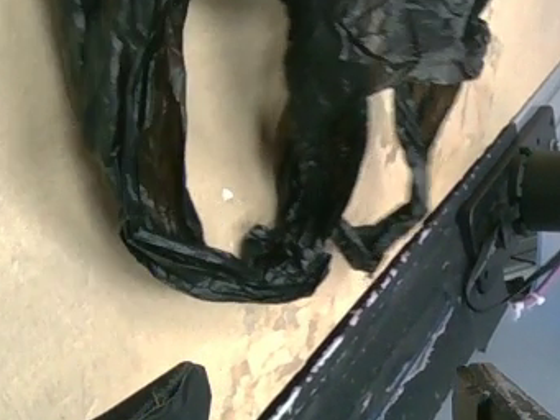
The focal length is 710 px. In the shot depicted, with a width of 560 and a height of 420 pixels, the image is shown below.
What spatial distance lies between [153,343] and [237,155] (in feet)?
0.272

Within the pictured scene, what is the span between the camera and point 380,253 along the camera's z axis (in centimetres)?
37.0

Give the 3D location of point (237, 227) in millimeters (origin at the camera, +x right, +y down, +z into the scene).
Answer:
(-17, 7, 295)

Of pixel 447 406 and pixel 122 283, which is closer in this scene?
pixel 122 283

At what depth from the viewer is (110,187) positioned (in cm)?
24.3

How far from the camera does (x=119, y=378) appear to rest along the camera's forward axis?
0.249m

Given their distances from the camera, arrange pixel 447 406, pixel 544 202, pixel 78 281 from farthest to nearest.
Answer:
pixel 544 202, pixel 447 406, pixel 78 281

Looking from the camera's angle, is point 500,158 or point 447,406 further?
point 500,158

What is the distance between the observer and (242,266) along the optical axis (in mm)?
266

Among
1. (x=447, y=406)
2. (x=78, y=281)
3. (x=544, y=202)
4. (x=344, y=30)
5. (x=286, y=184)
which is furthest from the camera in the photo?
(x=544, y=202)

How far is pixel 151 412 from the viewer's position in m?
0.114

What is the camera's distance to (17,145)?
0.217 m

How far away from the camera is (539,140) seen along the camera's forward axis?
1.861ft

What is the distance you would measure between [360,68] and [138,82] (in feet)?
0.222

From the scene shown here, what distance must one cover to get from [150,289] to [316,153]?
79 mm

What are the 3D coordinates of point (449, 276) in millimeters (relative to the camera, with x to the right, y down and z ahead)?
(112, 44, 454)

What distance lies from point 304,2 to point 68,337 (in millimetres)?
128

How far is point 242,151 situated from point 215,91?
0.091 ft

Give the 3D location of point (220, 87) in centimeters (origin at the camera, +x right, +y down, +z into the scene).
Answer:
(-2.2, -4.7, 28.4)

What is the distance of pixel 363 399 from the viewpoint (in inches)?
14.60

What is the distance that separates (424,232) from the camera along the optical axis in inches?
16.85

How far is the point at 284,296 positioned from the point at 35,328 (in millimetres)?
97
